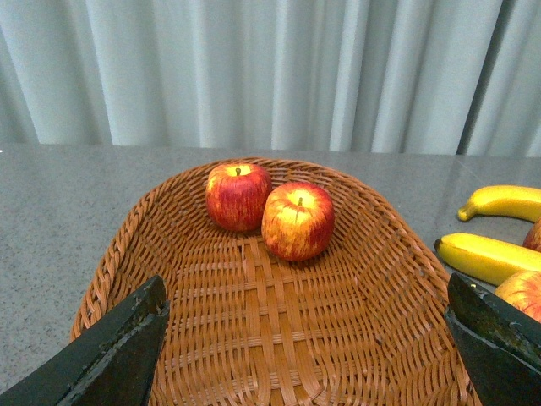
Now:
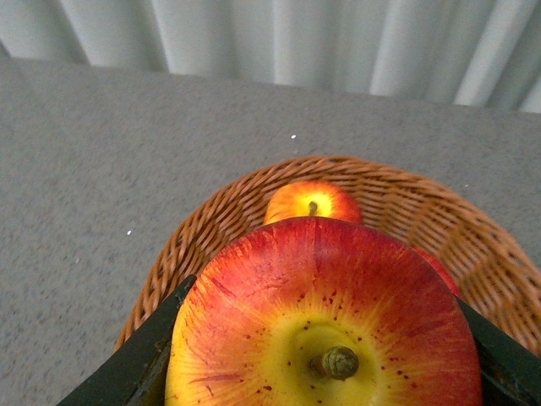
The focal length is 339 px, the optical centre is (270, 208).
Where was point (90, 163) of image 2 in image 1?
[50, 198]
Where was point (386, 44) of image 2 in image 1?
[276, 113]
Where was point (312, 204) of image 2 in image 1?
[237, 169]
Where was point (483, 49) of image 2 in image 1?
[337, 113]
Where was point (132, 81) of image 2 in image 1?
[80, 151]
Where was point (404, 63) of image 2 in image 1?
[291, 126]
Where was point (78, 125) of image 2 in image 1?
[33, 178]
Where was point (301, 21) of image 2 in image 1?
[216, 101]
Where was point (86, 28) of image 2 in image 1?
[42, 113]
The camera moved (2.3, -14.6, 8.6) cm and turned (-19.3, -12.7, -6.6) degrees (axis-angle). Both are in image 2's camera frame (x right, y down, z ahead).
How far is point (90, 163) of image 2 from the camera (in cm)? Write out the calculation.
Same point in image 1: (50, 198)
Lens distortion: small
Without the rotation = (50, 198) rotated by (19.3, 12.7, 6.6) degrees = (142, 65)
Shift in y = 65 - 163 = -98 px
Pixels from centre = 65 - 208 = -143 px
Depth = (focal length × move down - pixels from centre × move ahead) / shift = (339 × (-14.6) - (-143) × 8.6) / (-98) = (-4949.4 - (-1229.8)) / (-98) = -3719.6 / (-98) = 38.0 cm
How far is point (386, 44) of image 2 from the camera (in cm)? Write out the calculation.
Same point in image 1: (276, 113)
Lens distortion: small
Without the rotation = (276, 113) rotated by (19.3, 12.7, 6.6) degrees = (382, -29)
Shift in y = -29 - 44 = -73 px
Pixels from centre = -29 - 208 = -237 px
Depth = (focal length × move down - pixels from centre × move ahead) / shift = (339 × (-14.6) - (-237) × 8.6) / (-73) = (-4949.4 - (-2038.2)) / (-73) = -2911.2 / (-73) = 39.9 cm
